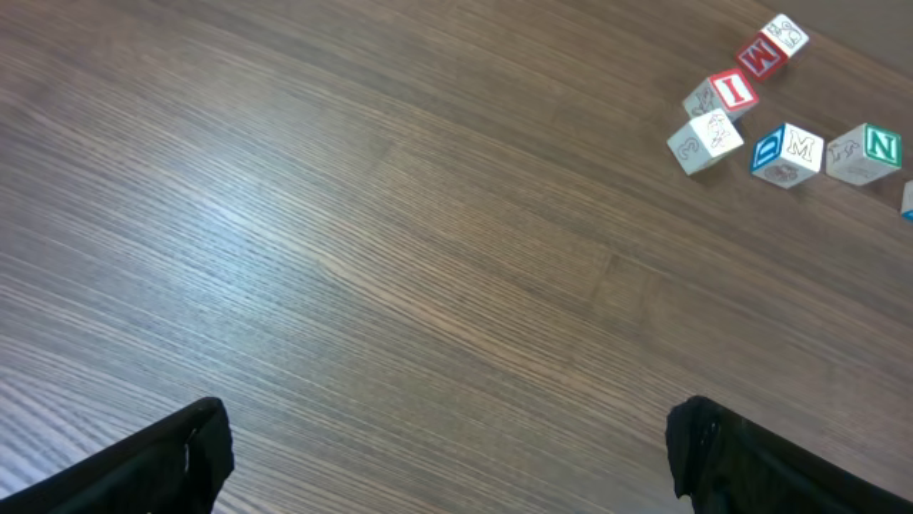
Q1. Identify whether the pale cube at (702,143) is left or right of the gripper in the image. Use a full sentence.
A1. From the hand's current position, the pale cube at (702,143) is to the right.

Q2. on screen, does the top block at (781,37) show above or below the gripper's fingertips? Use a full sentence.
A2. The top block at (781,37) appears above the gripper's fingertips in the photo.

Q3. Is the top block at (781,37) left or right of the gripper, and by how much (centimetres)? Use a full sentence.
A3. Seen from the wrist camera, the top block at (781,37) is offset from the fingertips by 24.4 cm to the right.

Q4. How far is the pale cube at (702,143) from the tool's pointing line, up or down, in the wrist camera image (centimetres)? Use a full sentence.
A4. In the end effector frame, the vertical misalignment between the approach axis and the pale cube at (702,143) is 0.5 cm up.

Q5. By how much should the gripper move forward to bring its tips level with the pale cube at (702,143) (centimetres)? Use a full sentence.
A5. Projected onto the approach axis, the distance from the fingertips to the pale cube at (702,143) comes to 24.3 cm.

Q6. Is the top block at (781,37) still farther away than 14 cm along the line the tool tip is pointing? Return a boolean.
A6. True

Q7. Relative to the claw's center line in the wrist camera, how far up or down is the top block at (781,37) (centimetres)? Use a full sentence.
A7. Measured in the wrist cam image, the top block at (781,37)'s vertical distance from the end effector's aim line is 7.0 cm up.

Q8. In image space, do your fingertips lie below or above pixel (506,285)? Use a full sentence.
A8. The fingertips appear below pixel (506,285) in the camera image.

